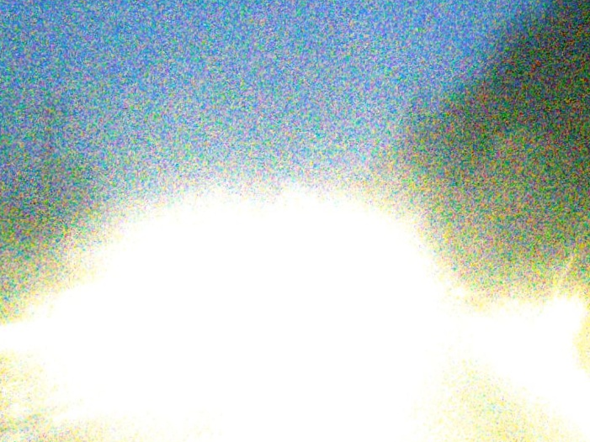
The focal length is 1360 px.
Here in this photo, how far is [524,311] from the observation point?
1024 inches

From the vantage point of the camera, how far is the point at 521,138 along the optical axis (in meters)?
50.5

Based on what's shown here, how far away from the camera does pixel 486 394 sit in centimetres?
1724

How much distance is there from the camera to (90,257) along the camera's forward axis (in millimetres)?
24916

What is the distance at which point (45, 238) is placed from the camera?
1739 inches

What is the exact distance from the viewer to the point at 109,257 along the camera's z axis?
25.0 metres

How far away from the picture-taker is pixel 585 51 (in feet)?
120

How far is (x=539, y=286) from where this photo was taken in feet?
85.1

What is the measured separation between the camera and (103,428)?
45.4 feet
